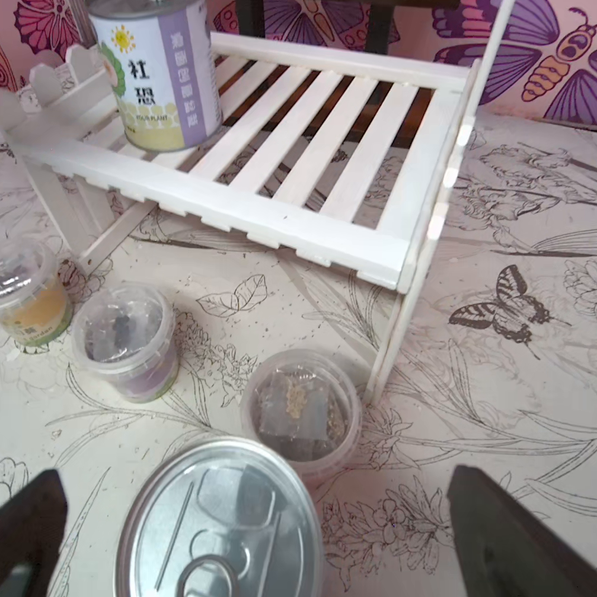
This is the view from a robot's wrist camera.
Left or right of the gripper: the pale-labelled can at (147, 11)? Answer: My answer: left.
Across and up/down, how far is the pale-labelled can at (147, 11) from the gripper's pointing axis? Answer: It's 6.4 cm to the left and 10.6 cm up.
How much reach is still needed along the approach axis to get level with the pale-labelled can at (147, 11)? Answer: Roughly 19.6 cm.
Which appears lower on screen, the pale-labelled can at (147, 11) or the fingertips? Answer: The fingertips are lower in the photo.
